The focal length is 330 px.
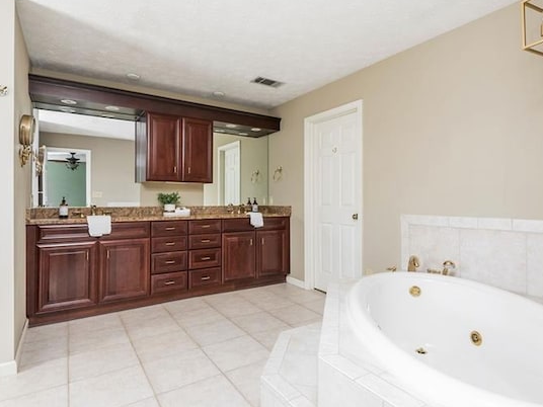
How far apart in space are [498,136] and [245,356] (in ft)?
7.44

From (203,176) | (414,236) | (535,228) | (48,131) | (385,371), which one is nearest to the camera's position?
(385,371)

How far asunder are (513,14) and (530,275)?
1690mm

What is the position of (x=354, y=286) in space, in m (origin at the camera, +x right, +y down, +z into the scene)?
(0.51, 0.51, 2.04)

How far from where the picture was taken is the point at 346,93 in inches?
134

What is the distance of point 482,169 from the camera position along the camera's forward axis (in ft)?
7.62

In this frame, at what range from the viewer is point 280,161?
4.38 m

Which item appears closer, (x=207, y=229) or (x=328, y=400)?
(x=328, y=400)

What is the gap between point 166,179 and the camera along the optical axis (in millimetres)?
3690

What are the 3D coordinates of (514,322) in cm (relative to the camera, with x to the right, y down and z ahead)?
(125, 61, 171)

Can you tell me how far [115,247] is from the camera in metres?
3.09

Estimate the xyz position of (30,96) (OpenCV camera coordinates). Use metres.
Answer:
(-2.19, -0.97, 2.95)

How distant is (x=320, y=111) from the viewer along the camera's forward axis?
3.73 meters

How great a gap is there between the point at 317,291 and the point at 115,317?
215 cm

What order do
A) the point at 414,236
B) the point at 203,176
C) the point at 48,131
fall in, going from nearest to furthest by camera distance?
1. the point at 414,236
2. the point at 48,131
3. the point at 203,176

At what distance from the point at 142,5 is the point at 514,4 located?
2.44m

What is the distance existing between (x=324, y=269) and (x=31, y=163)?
10.2 ft

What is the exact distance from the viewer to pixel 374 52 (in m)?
2.86

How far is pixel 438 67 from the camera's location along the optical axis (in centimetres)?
259

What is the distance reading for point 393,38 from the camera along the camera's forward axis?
2633 mm

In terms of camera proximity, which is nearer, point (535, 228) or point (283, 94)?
point (535, 228)

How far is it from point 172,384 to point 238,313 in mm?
1210

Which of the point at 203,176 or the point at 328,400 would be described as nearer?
the point at 328,400
